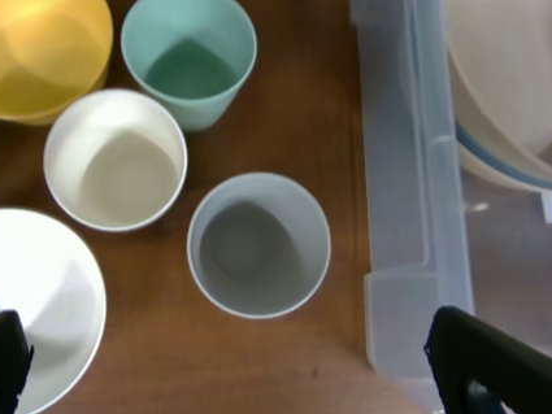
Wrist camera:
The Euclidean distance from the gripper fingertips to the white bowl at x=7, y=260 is 23.9 centimetres.
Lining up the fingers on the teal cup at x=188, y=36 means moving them 3.0 centimetres to the left and 3.4 centimetres up.
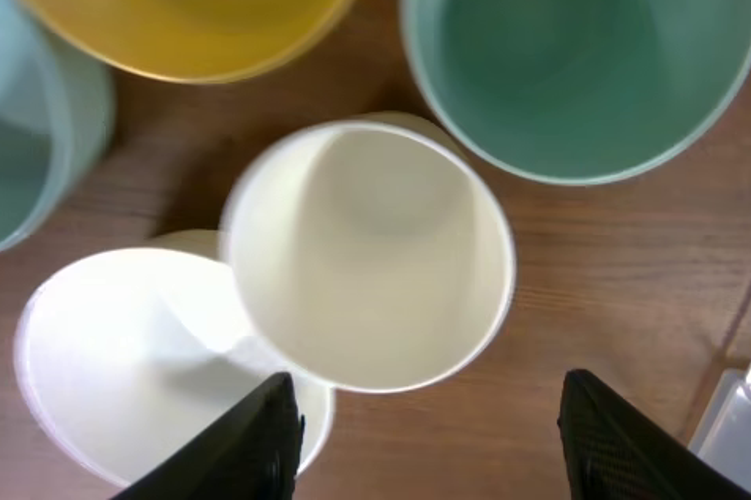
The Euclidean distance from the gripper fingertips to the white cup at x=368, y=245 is 12.5 centimetres.
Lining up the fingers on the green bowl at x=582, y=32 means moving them 5.4 centimetres to the right and 5.1 centimetres up.
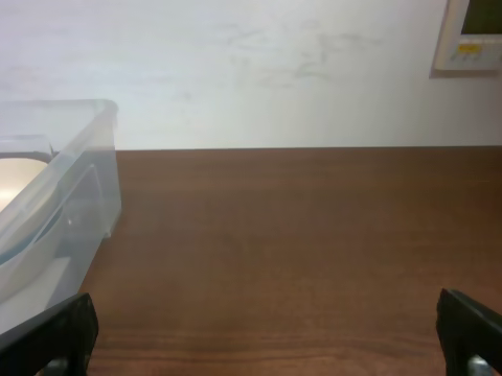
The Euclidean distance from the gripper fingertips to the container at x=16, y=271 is 20.4 centimetres.
